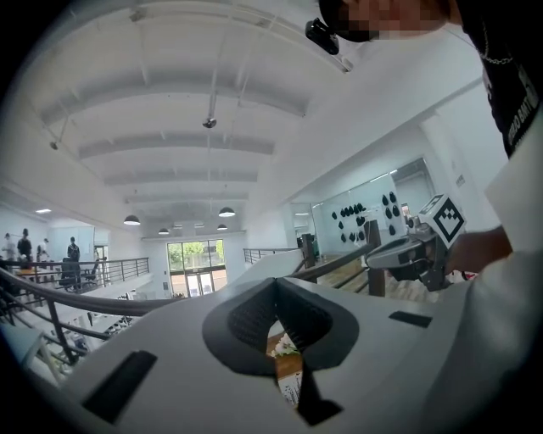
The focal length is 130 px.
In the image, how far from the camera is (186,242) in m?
5.66

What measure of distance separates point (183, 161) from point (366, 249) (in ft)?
15.08

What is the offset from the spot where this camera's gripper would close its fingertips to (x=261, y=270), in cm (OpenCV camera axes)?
(-20.3, 89.9, 198.9)

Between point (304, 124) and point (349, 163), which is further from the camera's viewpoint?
point (304, 124)

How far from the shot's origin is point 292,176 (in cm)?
278.8

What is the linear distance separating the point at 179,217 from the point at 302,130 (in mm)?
6578

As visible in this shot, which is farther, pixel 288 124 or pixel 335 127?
pixel 288 124

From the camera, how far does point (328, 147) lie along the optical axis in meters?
1.83

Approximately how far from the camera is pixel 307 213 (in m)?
4.65

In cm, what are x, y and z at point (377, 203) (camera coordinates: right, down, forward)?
(268.7, -32.1, 275.7)

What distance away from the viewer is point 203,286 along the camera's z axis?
594.0 centimetres

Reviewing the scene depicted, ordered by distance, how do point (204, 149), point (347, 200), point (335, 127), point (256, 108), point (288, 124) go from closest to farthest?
point (335, 127)
point (256, 108)
point (288, 124)
point (204, 149)
point (347, 200)

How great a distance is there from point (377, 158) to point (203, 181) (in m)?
5.12

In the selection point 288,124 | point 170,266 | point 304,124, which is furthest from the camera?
point 170,266

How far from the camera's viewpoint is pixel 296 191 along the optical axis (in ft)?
8.93

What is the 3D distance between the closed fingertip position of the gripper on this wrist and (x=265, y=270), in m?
2.21

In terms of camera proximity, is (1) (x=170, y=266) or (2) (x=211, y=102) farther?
(1) (x=170, y=266)

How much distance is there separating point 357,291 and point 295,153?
265.0cm

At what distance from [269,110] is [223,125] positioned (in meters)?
1.12

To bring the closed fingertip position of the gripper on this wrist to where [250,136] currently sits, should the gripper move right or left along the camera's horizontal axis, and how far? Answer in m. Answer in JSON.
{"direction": "left", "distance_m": 0.567}

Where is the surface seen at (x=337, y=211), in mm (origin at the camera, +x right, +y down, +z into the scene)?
(2073, -130, 3905)

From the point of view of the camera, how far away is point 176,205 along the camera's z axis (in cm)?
518.1

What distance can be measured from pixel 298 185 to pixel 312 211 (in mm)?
2059

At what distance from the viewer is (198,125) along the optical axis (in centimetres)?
223.8

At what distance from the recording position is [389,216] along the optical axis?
2513mm

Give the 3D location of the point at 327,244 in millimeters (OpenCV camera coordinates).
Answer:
(1933, 1029, 4278)

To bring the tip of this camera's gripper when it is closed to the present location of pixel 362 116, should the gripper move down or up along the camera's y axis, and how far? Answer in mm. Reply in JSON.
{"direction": "up", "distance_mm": 1357}
